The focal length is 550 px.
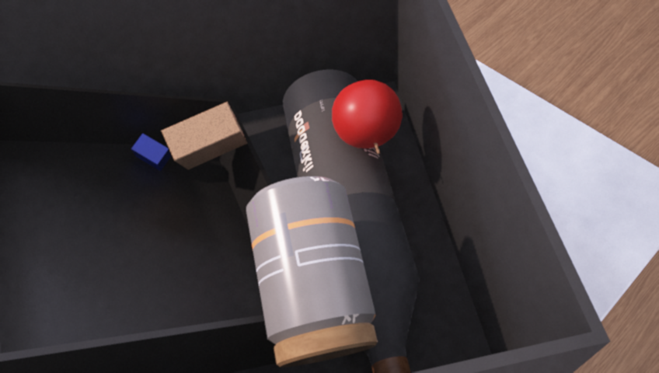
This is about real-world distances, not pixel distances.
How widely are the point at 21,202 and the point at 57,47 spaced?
0.529 ft

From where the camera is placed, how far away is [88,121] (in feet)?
1.806

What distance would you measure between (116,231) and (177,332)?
0.542 ft

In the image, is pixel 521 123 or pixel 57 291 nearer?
pixel 57 291

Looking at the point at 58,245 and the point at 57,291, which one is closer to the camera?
the point at 57,291

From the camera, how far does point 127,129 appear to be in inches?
22.63

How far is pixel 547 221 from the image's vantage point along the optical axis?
1.056 ft

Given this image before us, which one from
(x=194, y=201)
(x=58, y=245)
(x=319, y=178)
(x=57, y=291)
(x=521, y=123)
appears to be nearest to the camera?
(x=319, y=178)

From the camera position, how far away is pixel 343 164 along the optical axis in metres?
0.511

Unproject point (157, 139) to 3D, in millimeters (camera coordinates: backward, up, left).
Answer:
(-599, 51, 187)

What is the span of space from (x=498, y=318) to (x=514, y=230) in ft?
0.372

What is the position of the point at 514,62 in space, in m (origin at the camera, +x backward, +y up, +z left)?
(-1.487, 0.334, -0.497)

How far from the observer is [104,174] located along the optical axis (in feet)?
1.777

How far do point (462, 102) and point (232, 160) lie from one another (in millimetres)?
269

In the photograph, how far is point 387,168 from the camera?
0.610 metres

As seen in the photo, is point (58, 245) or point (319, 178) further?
point (58, 245)

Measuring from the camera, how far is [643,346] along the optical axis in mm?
1074

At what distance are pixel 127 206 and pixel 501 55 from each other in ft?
4.073

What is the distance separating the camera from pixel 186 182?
0.576 m

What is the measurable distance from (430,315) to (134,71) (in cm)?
39.2

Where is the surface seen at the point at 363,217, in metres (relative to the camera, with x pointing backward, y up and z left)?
(-0.481, -0.027, -0.029)

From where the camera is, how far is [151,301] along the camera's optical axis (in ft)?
1.480

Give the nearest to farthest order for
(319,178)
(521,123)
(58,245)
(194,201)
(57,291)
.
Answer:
(319,178)
(57,291)
(58,245)
(194,201)
(521,123)
